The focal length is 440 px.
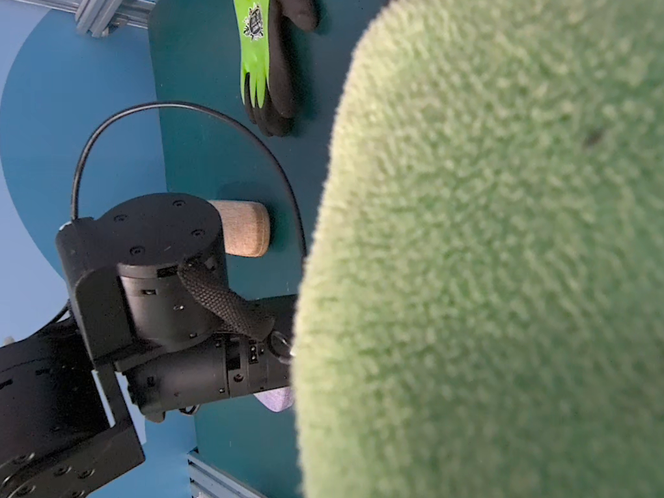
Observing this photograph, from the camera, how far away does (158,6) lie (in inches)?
32.70

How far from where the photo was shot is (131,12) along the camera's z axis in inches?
33.92

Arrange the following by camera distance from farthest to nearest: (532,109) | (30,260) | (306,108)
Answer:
(30,260) → (306,108) → (532,109)

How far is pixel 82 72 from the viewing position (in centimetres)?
85.1

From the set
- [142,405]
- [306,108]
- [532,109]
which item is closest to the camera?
[532,109]

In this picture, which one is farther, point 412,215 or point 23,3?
point 23,3

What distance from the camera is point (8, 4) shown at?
0.804 m

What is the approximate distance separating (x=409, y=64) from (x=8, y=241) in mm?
879

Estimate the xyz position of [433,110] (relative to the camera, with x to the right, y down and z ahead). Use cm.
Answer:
(1.3, -1.7, 5.5)

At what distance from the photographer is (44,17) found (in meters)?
0.828

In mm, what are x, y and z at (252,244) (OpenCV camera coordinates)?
(-88, -6, 557)

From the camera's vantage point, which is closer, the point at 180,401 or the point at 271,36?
the point at 180,401

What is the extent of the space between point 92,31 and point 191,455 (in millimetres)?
729

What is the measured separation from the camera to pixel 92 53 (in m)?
0.861

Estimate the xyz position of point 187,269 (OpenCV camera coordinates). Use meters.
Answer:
(-0.068, 0.009, 0.236)

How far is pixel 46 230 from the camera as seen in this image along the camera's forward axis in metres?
0.813

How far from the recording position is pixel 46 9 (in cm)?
82.9

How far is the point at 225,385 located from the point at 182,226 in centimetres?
9.5

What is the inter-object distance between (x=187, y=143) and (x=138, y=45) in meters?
0.246

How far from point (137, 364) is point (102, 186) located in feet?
2.178

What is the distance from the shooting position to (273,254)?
0.567 m

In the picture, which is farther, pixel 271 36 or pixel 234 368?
pixel 271 36

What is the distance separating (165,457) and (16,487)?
2.328ft
